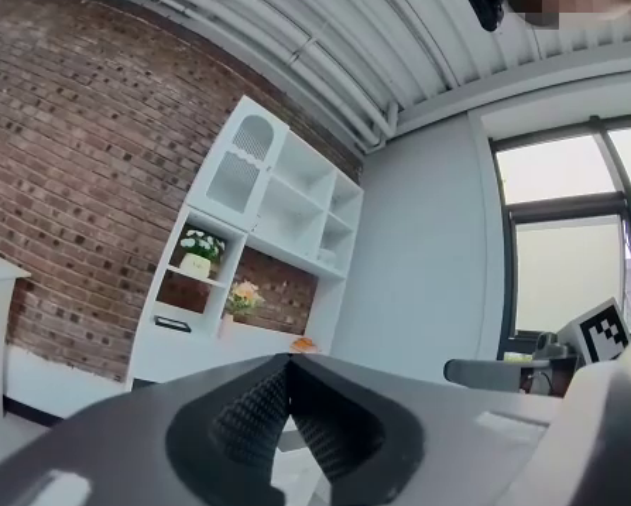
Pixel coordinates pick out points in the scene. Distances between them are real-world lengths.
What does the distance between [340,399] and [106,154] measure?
1325 mm

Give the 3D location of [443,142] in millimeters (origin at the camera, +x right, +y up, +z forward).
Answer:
(1083, 906, 1551)

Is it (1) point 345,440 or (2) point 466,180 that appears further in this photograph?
(2) point 466,180

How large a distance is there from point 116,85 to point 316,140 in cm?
150.1

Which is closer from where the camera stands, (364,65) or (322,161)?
(322,161)

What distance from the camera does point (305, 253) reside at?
1.215m

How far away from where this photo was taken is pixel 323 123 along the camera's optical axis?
179.3 cm

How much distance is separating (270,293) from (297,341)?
13.73 inches

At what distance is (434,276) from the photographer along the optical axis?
1.309 metres

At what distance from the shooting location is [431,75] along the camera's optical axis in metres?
1.410

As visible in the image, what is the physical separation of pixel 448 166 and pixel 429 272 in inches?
33.05

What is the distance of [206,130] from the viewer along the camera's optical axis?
107.4cm

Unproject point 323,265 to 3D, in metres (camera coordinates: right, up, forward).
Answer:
(0.049, -0.069, 1.225)

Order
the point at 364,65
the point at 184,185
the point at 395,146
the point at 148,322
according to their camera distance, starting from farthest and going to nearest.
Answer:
the point at 395,146, the point at 364,65, the point at 184,185, the point at 148,322

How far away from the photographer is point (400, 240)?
5.141ft

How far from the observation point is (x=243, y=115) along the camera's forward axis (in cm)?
89.9

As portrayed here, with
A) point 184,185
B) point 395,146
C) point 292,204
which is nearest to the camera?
point 184,185

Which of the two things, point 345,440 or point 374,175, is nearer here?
point 345,440

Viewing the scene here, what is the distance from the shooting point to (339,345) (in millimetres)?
1578

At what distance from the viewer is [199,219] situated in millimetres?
816

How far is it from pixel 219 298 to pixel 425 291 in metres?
1.214

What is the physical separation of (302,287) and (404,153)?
1504 millimetres

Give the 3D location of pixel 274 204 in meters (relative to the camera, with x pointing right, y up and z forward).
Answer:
(-0.250, 0.304, 1.284)
